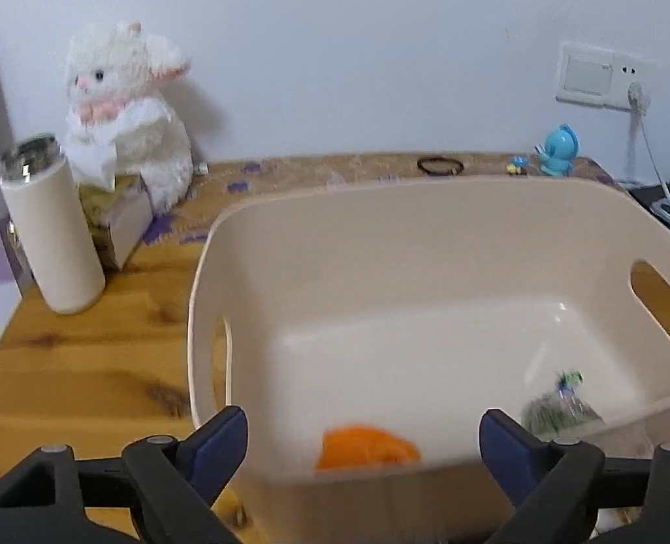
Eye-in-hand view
Of the spot at pixel column 636, row 136 and the spot at pixel column 659, row 44, the more remote from the camera is the spot at pixel column 636, row 136.
The camera's distance to the spot at pixel column 129, row 134 is greater than its distance to the spot at pixel column 421, row 485 by 30.1 cm.
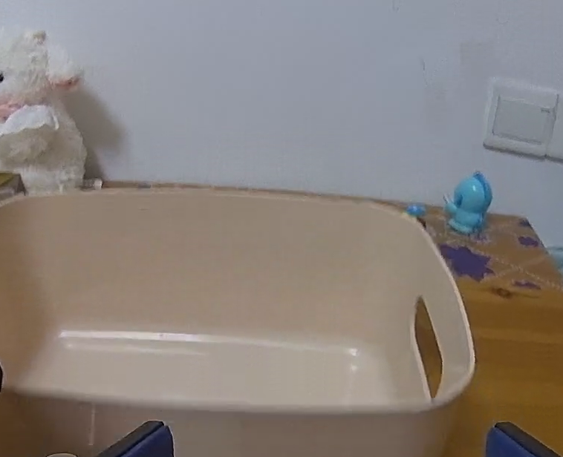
Of the spot at pixel column 370, row 307 and the spot at pixel column 158, row 149, the more remote from the camera is the spot at pixel column 158, row 149.
The camera's distance to the spot at pixel column 382, row 51 is greater than its distance to the spot at pixel column 362, row 327 by 23.8 cm.
